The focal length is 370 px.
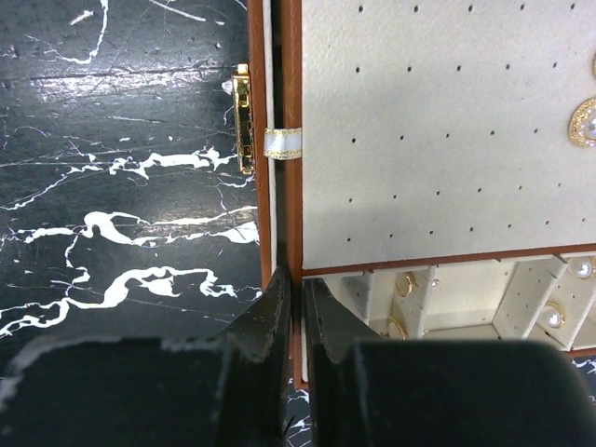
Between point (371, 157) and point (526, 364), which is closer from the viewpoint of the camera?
point (526, 364)

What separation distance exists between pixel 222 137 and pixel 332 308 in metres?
0.118

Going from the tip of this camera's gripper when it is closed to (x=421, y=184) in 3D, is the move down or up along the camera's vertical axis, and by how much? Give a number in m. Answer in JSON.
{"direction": "up", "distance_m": 0.033}

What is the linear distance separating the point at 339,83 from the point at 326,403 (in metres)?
0.081

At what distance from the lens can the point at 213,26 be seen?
158mm

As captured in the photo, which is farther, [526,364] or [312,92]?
[312,92]

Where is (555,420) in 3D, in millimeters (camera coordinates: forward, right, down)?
(29, 20, 16)

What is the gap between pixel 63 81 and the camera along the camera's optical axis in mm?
161

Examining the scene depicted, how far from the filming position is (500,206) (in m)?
0.124

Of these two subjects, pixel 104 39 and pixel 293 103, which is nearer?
pixel 293 103

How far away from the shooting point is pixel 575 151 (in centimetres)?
11.8

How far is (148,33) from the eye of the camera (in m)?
0.157

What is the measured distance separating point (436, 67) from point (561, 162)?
5.6 cm

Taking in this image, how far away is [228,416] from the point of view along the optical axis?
40 millimetres

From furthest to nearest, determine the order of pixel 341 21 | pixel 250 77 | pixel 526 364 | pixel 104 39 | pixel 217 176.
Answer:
pixel 217 176, pixel 104 39, pixel 250 77, pixel 341 21, pixel 526 364

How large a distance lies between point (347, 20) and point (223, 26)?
88 mm

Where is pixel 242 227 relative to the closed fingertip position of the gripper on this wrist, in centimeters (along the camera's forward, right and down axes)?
(5.9, -3.2, -1.9)

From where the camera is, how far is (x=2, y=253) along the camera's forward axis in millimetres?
197

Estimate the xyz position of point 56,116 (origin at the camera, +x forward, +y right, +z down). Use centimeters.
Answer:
(16.8, -11.4, -5.1)

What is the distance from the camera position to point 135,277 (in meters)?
0.215

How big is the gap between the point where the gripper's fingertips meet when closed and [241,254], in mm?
76

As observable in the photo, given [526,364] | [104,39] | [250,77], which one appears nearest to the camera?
[526,364]

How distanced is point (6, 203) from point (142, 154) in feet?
0.246

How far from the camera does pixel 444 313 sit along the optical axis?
0.174m

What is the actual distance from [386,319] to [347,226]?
0.217 ft

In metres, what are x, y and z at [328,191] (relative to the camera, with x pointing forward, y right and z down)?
(0.115, 0.008, -0.011)

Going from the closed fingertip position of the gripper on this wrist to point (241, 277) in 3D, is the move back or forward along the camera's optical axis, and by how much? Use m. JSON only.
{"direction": "forward", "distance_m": 0.076}
